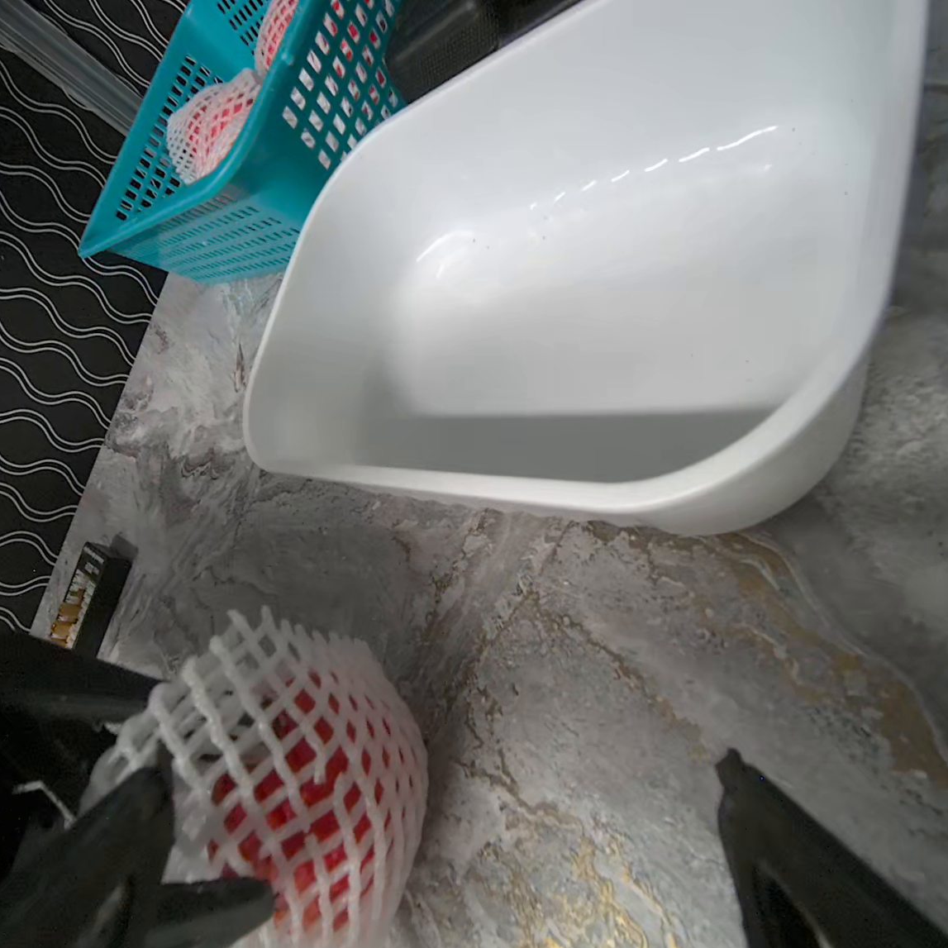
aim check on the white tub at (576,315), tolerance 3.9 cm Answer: no
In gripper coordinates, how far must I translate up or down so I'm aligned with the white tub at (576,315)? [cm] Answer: Move the gripper 4.3 cm up.
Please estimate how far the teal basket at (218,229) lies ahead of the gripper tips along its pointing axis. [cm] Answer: It's 32.1 cm.
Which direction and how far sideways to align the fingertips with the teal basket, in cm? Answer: For the teal basket: 15.1 cm left.
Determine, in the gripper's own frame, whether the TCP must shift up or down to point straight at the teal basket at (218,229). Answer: It's up in the gripper's frame.
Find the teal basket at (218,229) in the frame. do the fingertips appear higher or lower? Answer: In the frame, the fingertips appear lower than the teal basket at (218,229).
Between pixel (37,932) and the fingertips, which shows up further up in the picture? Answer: The fingertips are further up in the picture.
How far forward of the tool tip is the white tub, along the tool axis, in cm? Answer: Approximately 17.5 cm.
